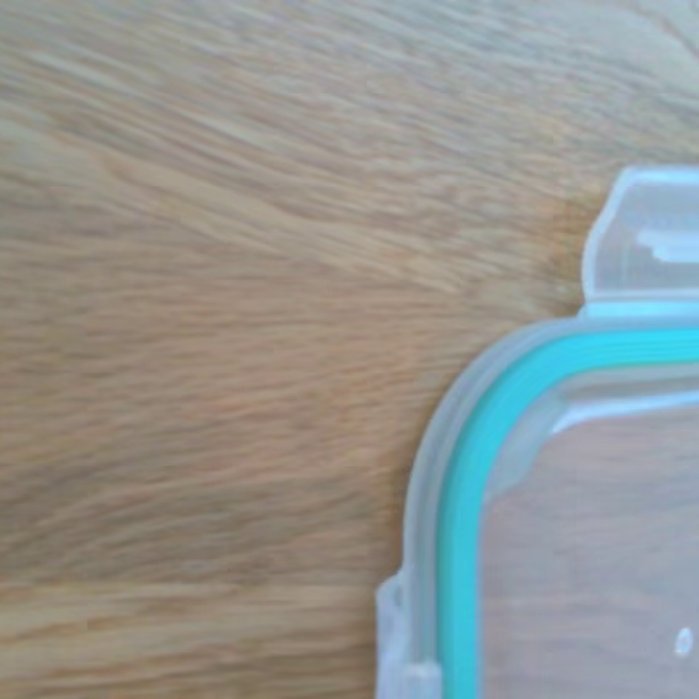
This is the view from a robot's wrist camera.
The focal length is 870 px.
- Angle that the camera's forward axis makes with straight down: 34°
